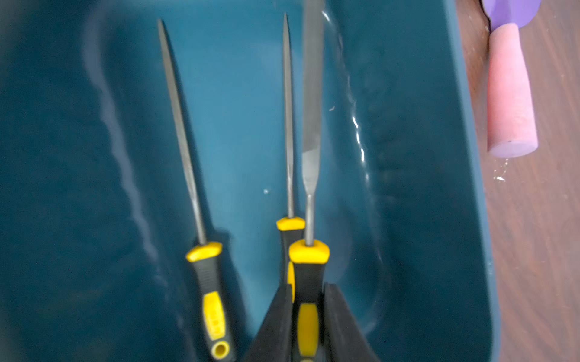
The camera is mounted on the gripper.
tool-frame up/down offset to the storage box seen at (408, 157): up: 4.9cm
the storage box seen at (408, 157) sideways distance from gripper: right: 5.6cm
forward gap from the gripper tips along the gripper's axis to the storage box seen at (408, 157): 4.3cm
